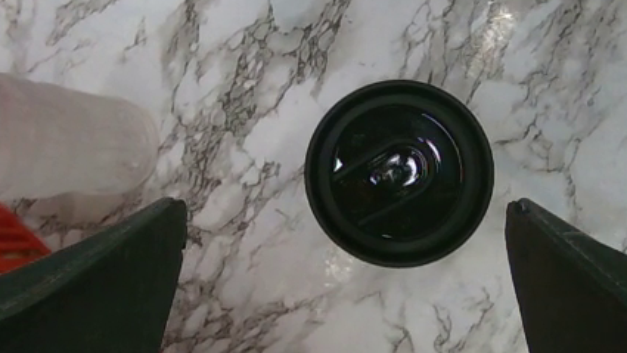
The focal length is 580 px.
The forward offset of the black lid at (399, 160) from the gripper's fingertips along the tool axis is 8.0cm.
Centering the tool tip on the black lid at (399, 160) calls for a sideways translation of 2.0cm right.
